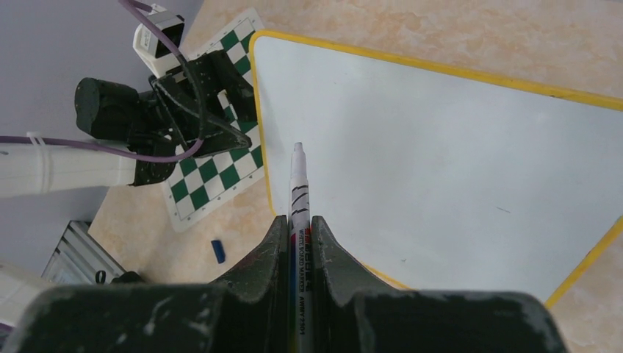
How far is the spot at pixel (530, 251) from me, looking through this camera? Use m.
The spot at pixel (530, 251) sits about 0.275 m away.

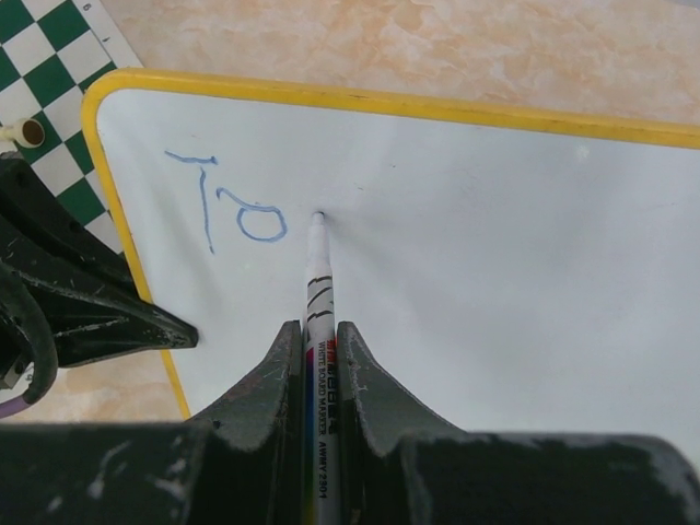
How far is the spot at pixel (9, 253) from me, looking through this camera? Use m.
The spot at pixel (9, 253) sits about 0.204 m away.

